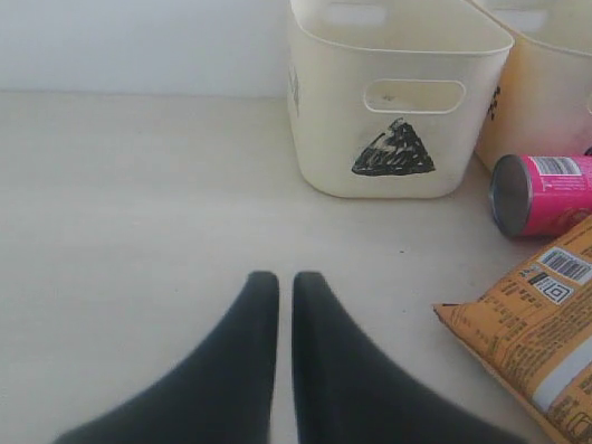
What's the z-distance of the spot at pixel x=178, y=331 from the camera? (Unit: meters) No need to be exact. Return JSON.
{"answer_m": 0.36}
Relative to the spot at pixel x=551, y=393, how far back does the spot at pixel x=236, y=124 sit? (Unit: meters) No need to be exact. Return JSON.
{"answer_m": 0.34}
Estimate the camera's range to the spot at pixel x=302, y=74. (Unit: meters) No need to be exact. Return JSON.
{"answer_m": 0.46}
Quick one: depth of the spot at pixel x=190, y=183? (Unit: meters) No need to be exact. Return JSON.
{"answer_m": 0.51}
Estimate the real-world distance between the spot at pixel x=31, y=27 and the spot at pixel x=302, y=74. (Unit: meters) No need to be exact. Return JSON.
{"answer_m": 0.34}
